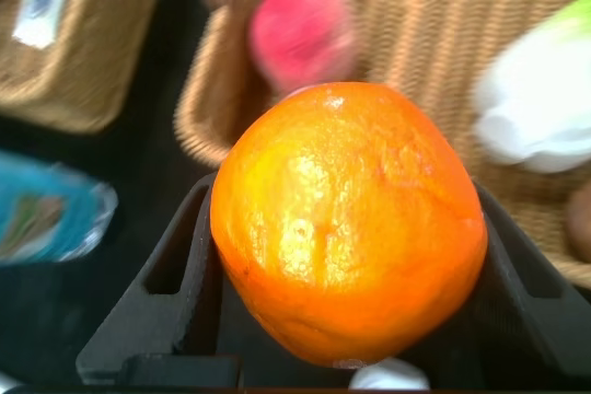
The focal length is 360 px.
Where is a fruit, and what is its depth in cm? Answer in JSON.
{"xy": [347, 219], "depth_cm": 7.5}
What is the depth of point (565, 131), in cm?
20.0
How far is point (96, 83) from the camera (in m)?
0.24
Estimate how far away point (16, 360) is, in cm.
25.8
